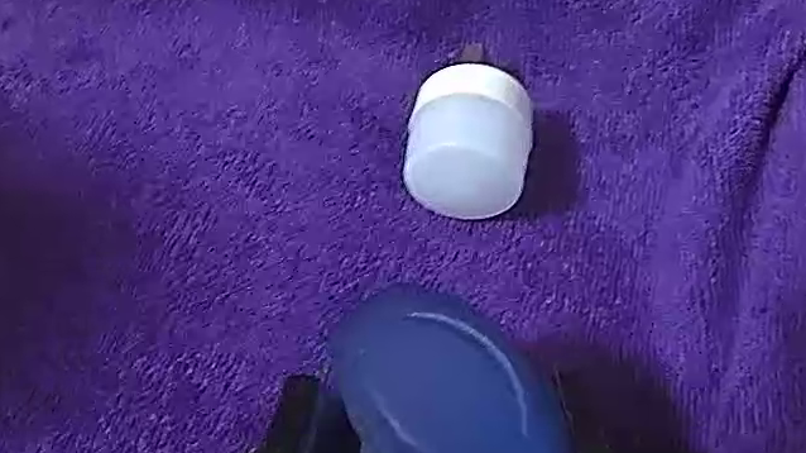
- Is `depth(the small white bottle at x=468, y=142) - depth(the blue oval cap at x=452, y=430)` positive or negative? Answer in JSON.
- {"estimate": "positive"}
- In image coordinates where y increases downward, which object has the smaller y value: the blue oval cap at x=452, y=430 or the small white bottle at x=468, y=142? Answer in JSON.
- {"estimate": "the small white bottle"}
